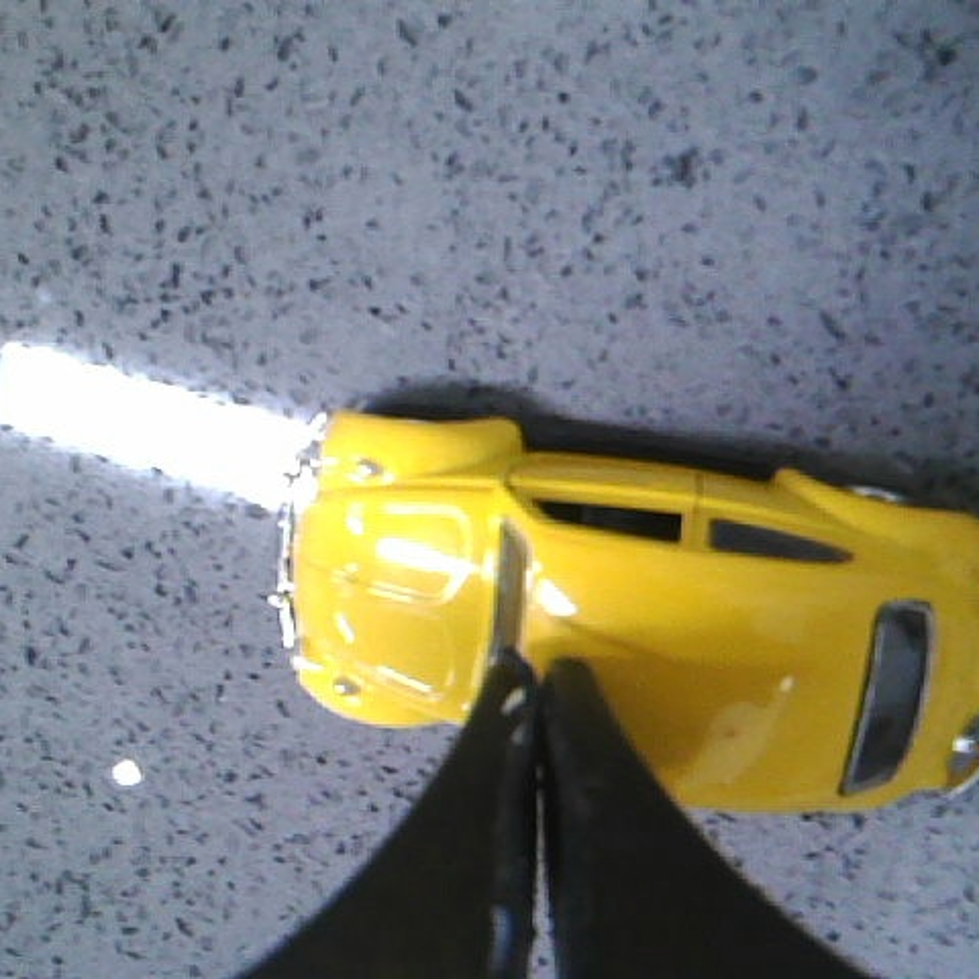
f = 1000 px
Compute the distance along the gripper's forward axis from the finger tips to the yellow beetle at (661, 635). About 0.9 cm.
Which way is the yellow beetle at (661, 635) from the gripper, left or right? The answer is right.
